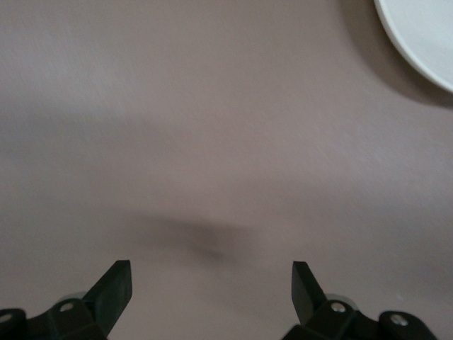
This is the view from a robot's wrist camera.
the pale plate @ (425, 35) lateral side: right
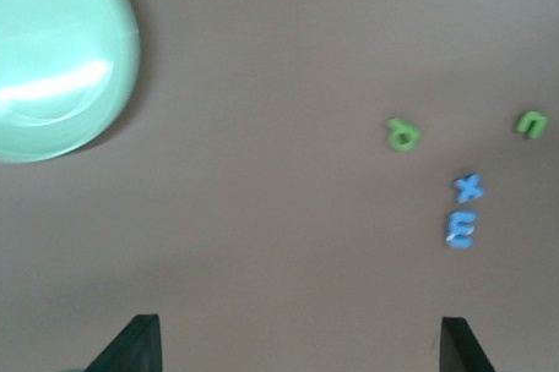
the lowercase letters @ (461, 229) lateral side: right
